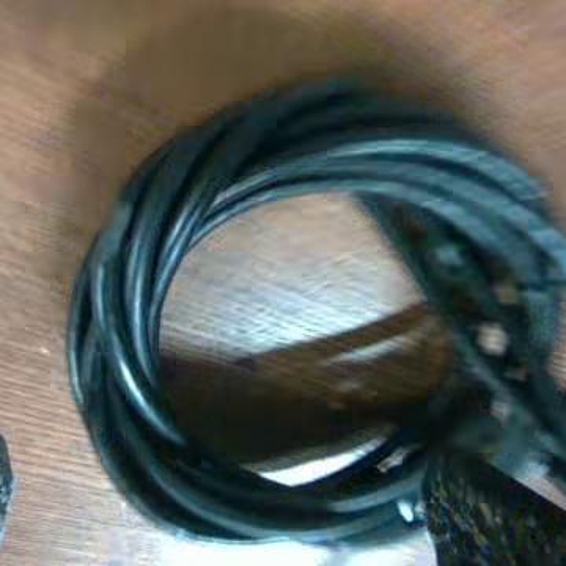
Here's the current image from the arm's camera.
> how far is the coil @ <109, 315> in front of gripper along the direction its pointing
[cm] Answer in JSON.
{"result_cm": 2.6}
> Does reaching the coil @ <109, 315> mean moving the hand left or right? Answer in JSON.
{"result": "left"}
